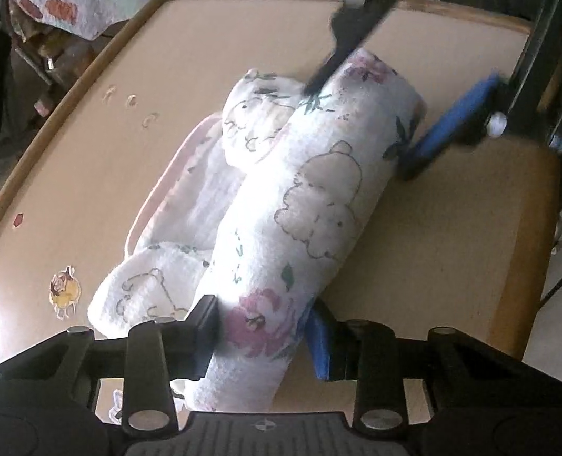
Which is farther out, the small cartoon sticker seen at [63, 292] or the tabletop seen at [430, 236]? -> small cartoon sticker
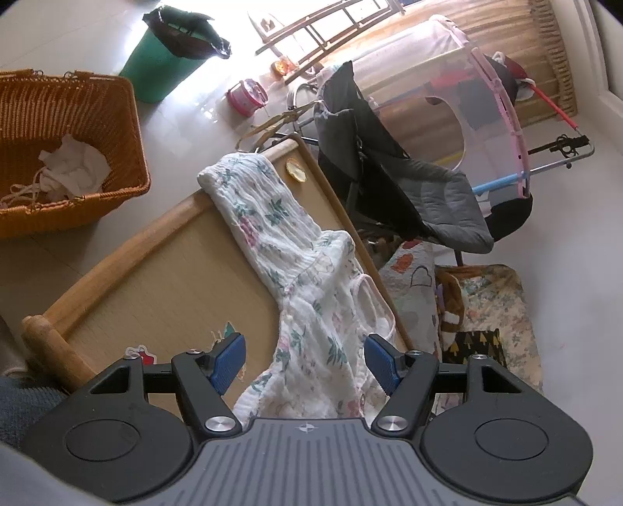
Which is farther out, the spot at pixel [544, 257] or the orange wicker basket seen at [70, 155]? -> spot at pixel [544, 257]
